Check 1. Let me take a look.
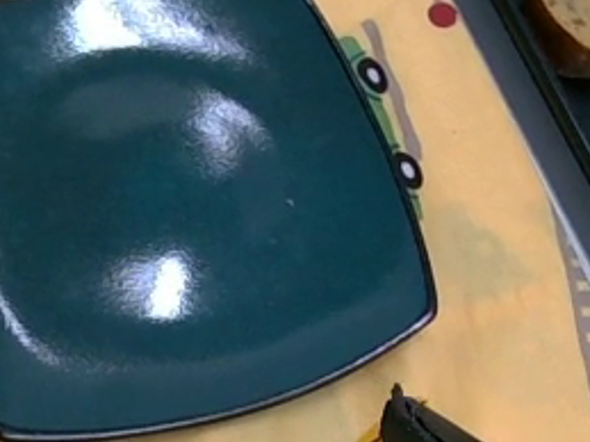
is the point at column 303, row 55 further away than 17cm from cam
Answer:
yes
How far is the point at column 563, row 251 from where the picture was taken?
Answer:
38.9cm
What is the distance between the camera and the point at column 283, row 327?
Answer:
32.2cm
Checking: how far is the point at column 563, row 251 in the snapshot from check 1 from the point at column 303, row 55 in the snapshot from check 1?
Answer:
13.5cm
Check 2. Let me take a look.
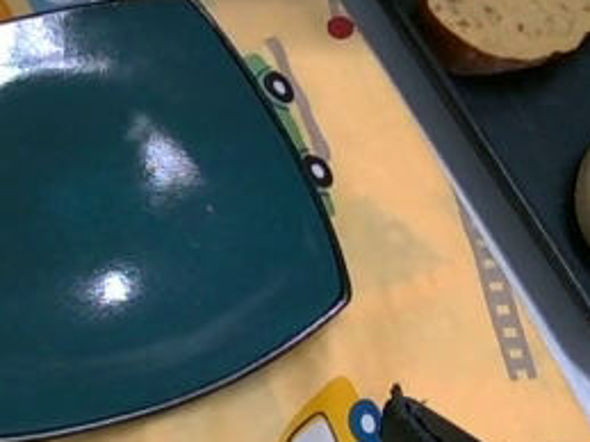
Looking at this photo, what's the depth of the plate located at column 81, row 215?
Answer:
35.2cm
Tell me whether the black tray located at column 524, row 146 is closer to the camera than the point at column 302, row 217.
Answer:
no
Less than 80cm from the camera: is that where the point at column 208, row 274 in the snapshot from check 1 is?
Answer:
yes
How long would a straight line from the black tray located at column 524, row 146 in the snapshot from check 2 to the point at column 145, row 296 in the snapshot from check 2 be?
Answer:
20.7cm
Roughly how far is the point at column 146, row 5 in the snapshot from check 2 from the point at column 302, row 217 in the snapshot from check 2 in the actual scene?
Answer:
12.1cm
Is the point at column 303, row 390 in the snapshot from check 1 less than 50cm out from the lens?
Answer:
yes
